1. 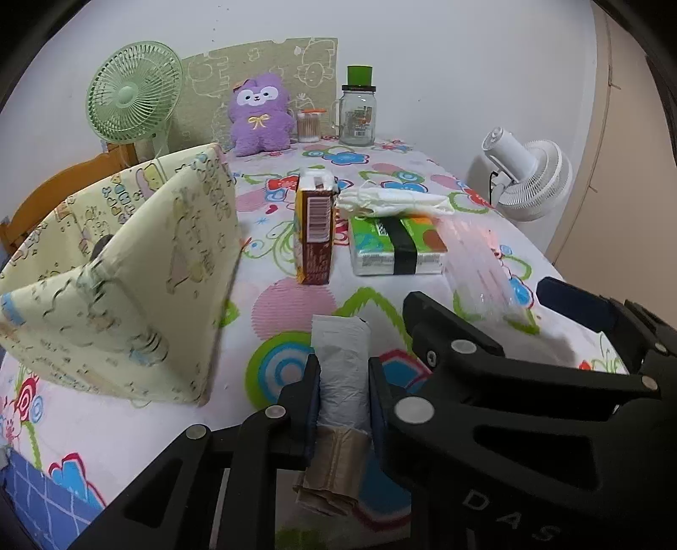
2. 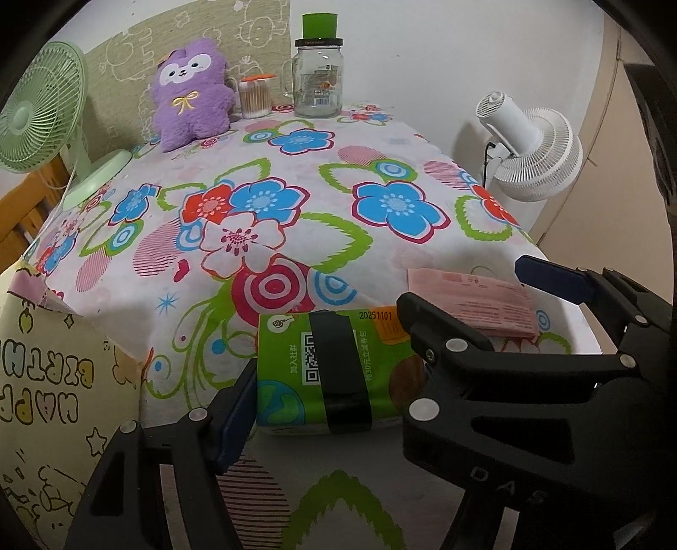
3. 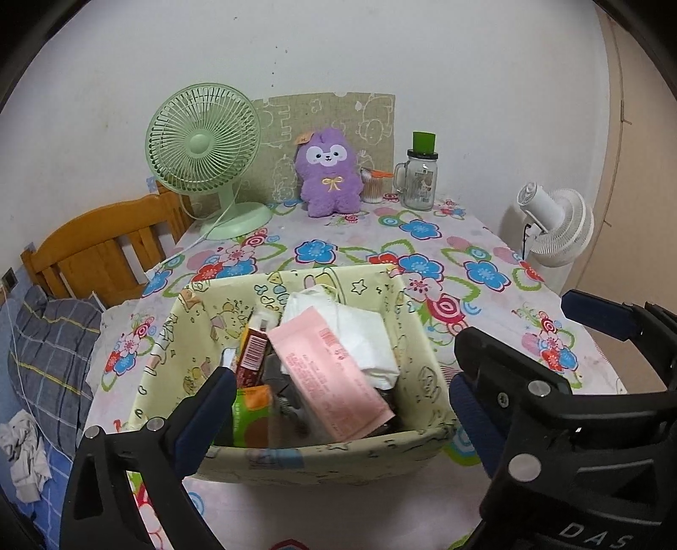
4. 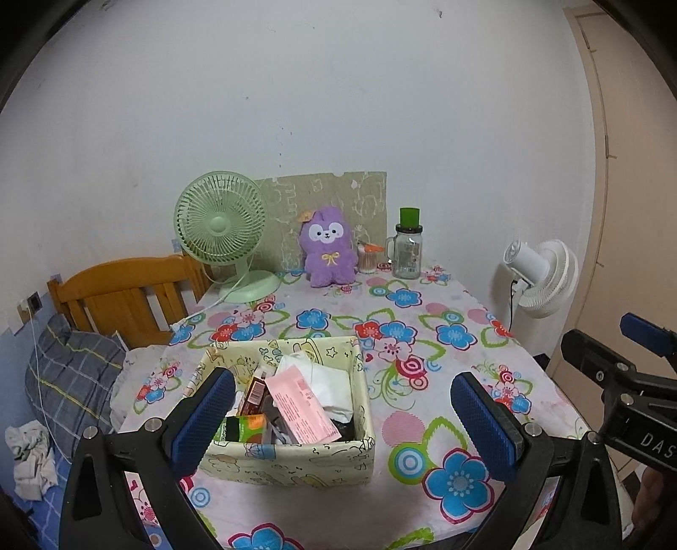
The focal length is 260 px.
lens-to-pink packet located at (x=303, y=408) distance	237mm
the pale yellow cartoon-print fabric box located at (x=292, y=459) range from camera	188mm
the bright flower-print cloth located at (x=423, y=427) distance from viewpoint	291mm
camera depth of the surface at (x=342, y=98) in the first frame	428mm
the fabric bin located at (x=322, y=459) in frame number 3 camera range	105mm
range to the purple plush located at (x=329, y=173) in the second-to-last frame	513mm
